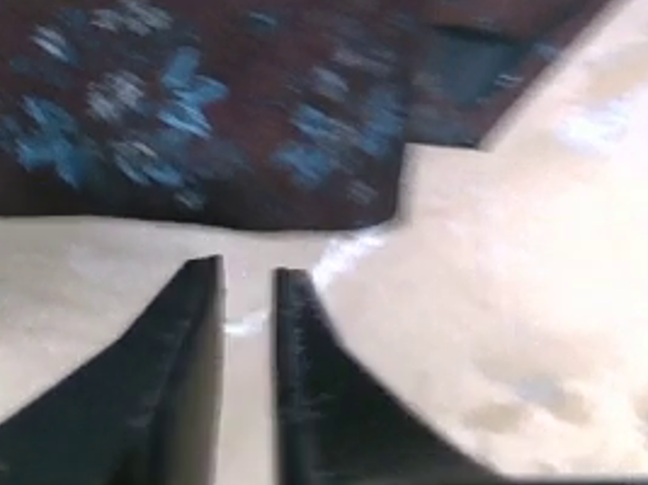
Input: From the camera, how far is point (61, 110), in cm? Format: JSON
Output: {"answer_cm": 12.2}
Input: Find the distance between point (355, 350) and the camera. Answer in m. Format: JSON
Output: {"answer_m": 0.225}
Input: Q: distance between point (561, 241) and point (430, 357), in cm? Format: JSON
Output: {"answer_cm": 4.4}
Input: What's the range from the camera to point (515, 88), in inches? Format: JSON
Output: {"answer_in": 8.4}
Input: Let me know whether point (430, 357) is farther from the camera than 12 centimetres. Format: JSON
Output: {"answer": true}
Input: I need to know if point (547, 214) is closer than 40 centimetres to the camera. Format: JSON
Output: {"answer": true}
